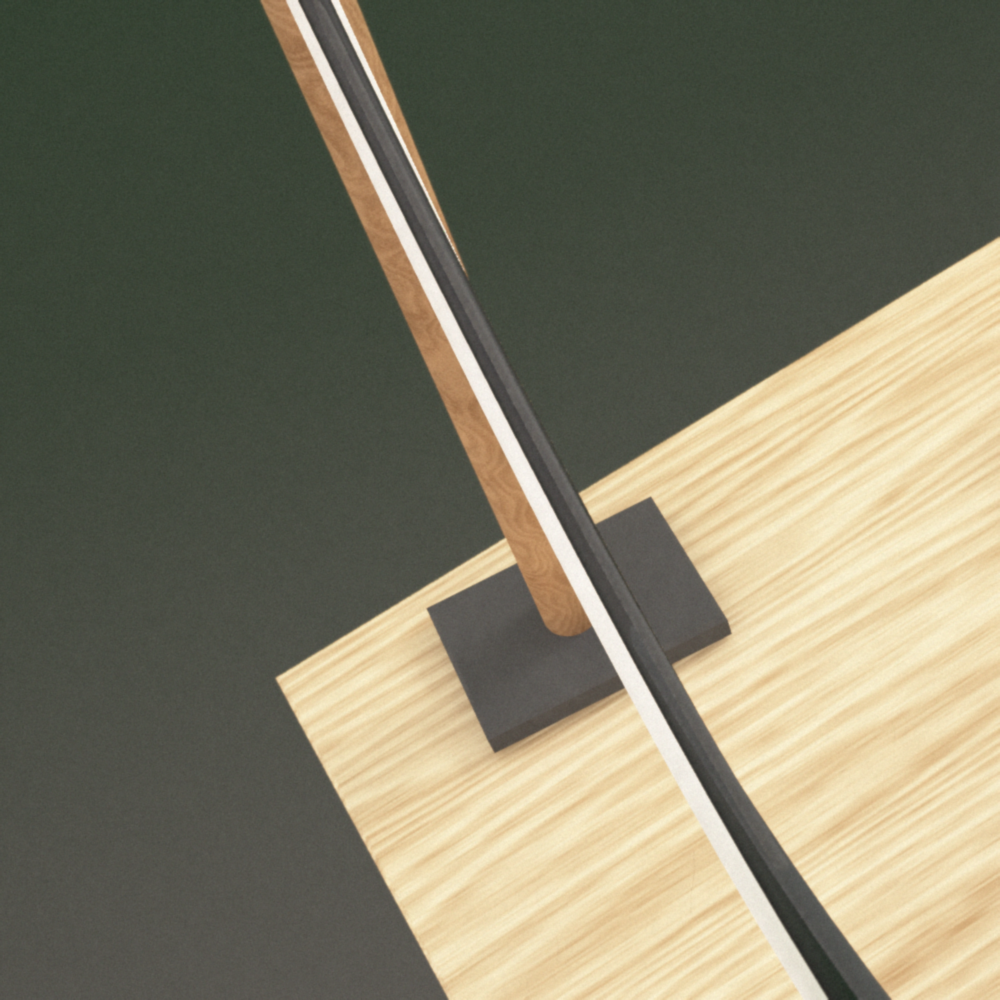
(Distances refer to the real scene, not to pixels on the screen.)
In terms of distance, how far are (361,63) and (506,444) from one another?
4.46 inches

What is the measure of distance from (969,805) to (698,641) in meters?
0.13

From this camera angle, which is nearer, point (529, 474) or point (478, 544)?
point (529, 474)

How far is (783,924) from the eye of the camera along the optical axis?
0.37m

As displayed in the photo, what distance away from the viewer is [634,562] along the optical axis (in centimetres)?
72.3

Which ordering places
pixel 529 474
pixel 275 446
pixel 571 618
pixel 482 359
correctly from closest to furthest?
pixel 482 359, pixel 529 474, pixel 571 618, pixel 275 446

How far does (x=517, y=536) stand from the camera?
2.148 feet

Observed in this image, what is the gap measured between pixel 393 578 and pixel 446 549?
6.3cm

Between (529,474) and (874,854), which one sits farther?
(874,854)

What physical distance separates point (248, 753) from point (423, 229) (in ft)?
4.30

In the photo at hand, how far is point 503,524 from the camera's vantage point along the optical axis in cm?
65.3

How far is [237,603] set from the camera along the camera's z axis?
181.8 centimetres

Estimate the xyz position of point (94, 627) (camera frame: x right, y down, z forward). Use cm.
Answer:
(-44.1, 13.9, 185.2)

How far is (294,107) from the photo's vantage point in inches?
91.02

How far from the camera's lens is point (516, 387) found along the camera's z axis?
1.432ft

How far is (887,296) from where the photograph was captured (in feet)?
6.01

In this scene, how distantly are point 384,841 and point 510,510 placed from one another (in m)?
0.15

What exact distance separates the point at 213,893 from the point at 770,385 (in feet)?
3.33

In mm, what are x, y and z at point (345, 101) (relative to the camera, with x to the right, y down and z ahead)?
(-43, -110, 468)

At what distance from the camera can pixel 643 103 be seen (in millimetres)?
2125

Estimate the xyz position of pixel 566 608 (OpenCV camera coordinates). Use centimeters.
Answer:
(2.7, 4.4, 69.3)

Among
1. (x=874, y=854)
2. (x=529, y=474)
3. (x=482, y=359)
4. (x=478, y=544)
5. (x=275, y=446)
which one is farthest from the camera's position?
(x=275, y=446)
